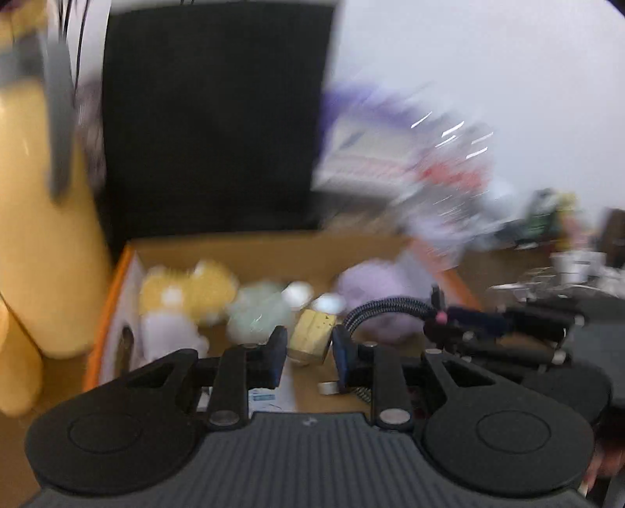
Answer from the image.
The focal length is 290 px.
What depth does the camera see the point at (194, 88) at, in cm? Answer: about 24.0 centimetres
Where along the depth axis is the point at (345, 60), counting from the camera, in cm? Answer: about 32.7 centimetres
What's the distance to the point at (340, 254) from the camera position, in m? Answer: about 0.326 metres
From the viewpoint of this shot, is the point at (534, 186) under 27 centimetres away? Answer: no
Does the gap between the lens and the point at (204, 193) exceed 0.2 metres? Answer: yes
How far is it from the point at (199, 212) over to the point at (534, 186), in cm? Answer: about 66.9 centimetres
